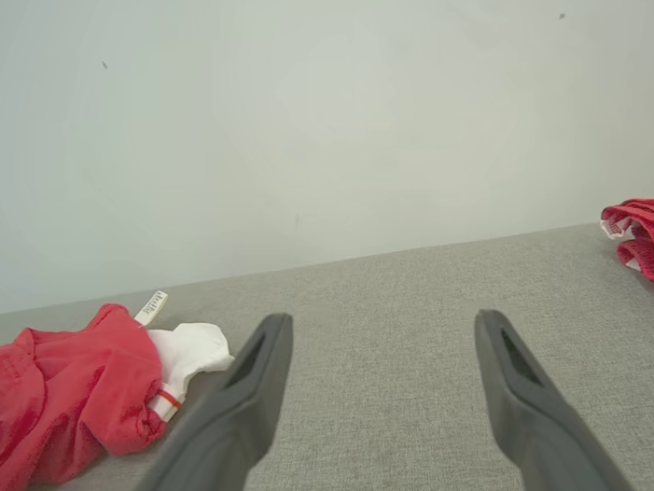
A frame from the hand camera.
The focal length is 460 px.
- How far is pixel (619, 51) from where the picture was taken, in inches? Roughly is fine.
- 22 inches
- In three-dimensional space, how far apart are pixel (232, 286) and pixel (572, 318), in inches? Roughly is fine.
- 13 inches
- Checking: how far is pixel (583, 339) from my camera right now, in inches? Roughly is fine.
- 11 inches
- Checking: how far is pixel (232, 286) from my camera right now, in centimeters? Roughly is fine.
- 49 centimeters
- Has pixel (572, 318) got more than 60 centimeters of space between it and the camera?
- No
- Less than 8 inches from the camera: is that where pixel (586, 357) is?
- No
